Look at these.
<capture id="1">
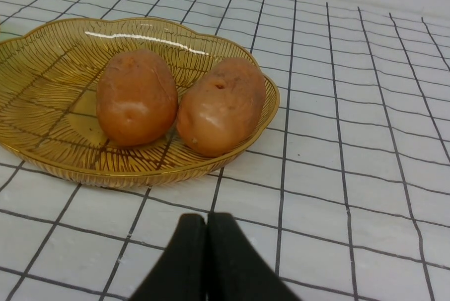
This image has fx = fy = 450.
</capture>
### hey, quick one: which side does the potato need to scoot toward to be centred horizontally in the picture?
Right

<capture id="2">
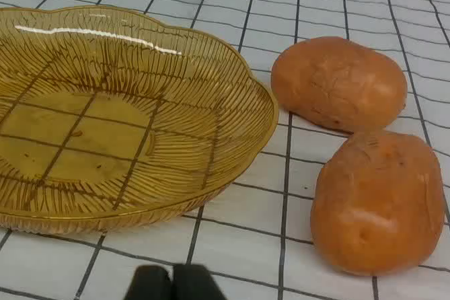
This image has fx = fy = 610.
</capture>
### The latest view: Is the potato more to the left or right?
Right

